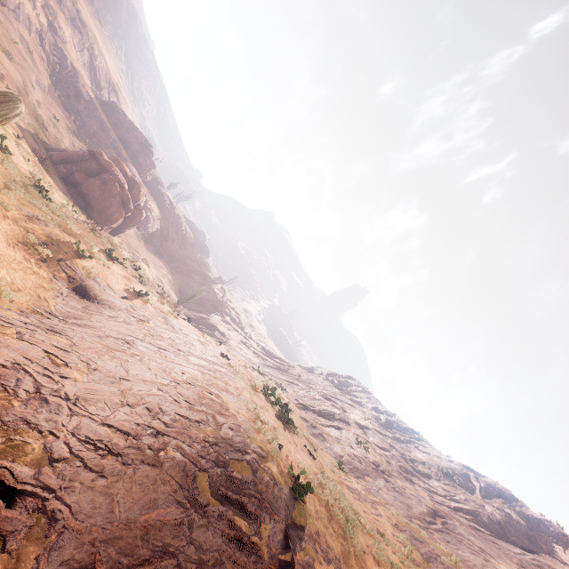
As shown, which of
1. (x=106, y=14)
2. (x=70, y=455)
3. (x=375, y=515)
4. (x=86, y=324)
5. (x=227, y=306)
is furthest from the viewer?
(x=106, y=14)

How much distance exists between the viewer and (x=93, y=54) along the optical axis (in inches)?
1943

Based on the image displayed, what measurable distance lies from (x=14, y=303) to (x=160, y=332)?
172 inches

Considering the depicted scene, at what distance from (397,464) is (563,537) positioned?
1414cm

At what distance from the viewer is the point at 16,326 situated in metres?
5.63

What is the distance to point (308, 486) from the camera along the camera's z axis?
253 inches

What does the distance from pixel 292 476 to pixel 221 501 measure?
269cm

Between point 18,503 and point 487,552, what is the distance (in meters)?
22.7

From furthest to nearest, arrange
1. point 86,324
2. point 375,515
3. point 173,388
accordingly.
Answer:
point 375,515 → point 86,324 → point 173,388

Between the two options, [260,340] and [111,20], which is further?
[111,20]

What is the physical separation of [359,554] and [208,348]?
8.29 m

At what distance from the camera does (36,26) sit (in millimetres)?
36438

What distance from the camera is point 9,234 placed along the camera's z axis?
352 inches

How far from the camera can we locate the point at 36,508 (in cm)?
326

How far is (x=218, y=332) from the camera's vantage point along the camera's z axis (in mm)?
41031

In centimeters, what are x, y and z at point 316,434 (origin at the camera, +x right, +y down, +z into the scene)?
(219, 1013, 1923)

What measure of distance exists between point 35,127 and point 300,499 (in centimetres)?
3321

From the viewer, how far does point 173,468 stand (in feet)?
15.8

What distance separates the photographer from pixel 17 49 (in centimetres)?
2816

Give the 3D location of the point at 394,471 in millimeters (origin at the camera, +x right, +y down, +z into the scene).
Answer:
(9100, 15510, 23578)

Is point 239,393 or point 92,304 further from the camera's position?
point 92,304

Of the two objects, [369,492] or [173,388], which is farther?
[369,492]

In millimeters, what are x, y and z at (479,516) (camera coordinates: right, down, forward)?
(16495, 19576, 24047)
